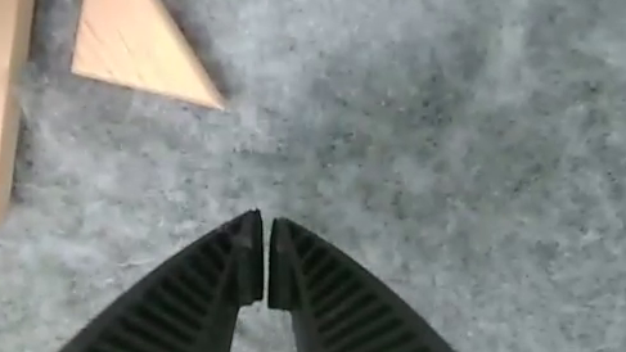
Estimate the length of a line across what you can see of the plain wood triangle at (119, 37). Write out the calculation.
Real span: about 2.5 cm
Edge pixels: (71, 68), (164, 9)
Span in the image = sqrt((164 - 71)^2 + (68 - 9)^2) = 110 px
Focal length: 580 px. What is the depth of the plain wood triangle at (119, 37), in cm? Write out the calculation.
Depth = focal length * real span / span in the image = 580 * 2.5 / 110 = 13.2 cm
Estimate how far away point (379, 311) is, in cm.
9.8
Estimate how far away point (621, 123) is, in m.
0.14
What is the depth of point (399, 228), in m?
0.14
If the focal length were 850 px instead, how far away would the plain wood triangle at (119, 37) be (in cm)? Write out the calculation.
Depth = focal length * real span / span in the image = 850 * 2.5 / 110 = 19.3 cm
